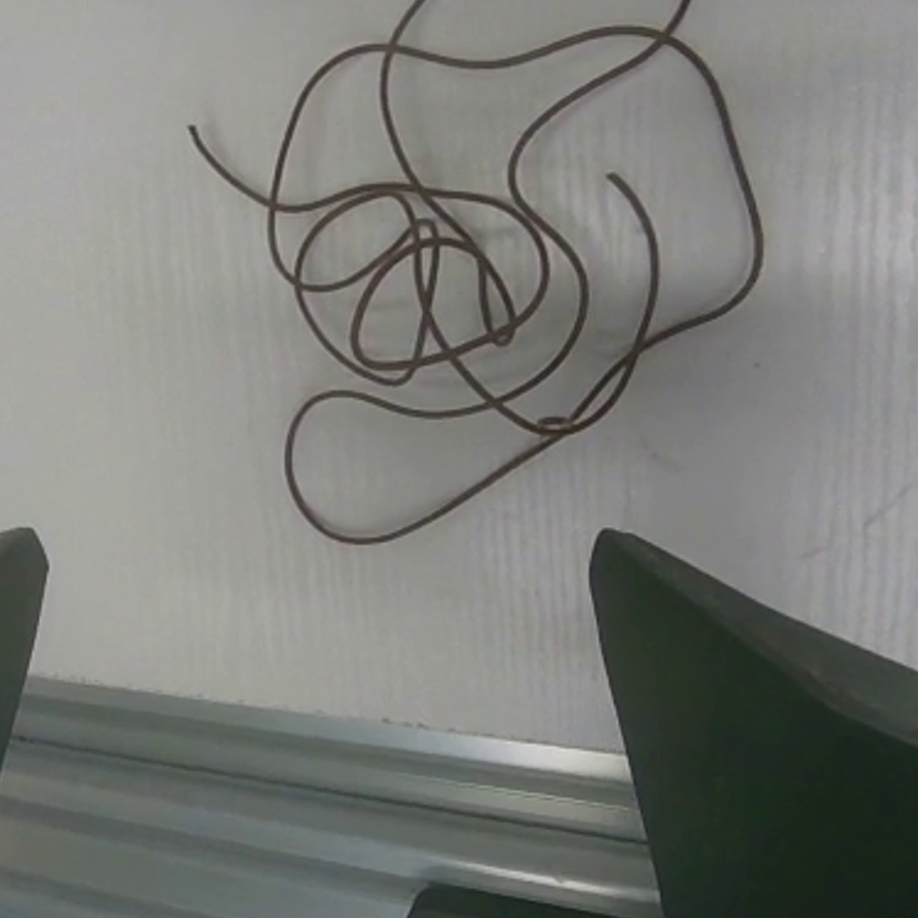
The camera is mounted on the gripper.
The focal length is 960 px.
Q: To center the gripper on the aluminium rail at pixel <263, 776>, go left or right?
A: left
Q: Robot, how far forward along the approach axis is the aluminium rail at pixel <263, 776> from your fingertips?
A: 1.0 in
